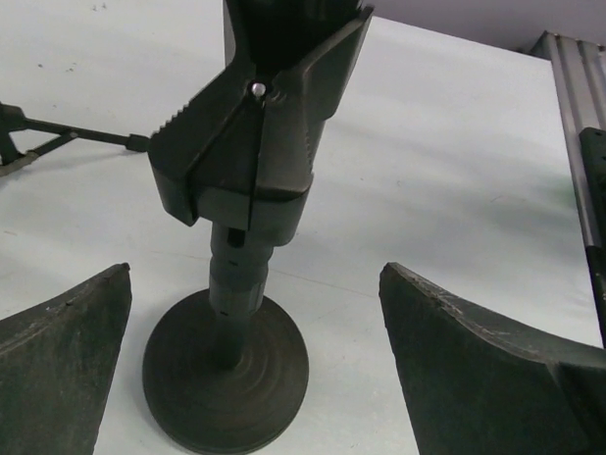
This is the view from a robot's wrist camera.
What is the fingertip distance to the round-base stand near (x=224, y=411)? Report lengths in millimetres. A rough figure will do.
148
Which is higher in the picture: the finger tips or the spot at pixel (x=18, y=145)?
the spot at pixel (x=18, y=145)
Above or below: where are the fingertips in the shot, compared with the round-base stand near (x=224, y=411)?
above
